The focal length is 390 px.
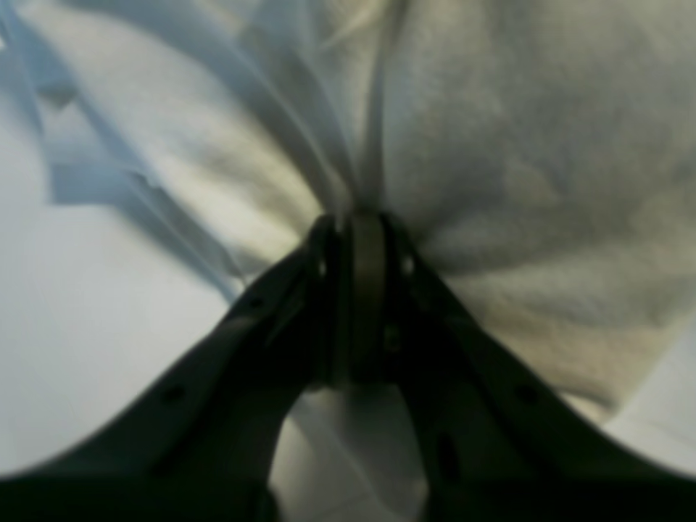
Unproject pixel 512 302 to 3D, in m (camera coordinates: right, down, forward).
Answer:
(0.044, 0.011, 0.104)

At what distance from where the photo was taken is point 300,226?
4.57 inches

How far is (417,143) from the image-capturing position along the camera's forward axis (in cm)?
9.9

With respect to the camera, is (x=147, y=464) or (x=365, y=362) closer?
(x=147, y=464)

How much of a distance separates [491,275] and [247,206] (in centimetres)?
7.1

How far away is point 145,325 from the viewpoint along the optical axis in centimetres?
13.0

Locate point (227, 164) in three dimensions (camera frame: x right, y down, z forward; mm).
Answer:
(-34, -27, 113)

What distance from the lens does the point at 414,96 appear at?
96mm

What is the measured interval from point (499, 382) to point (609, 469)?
18 millimetres

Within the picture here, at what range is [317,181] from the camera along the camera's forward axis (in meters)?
0.113

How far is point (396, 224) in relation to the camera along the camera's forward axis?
0.342 ft

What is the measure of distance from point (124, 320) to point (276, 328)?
0.080 meters

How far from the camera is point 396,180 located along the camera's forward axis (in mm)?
104

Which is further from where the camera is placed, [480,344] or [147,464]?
[480,344]

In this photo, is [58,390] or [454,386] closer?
[454,386]

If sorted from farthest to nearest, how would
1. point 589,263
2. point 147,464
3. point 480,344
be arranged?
point 589,263 → point 480,344 → point 147,464

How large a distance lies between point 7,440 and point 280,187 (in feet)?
0.392

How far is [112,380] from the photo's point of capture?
12.7 centimetres

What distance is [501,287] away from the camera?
10.5 cm

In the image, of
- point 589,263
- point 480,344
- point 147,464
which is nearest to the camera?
point 147,464

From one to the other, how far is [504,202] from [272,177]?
0.209 feet

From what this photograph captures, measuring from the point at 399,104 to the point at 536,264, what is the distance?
0.179 feet

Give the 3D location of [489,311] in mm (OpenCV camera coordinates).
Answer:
(38, 14, 105)
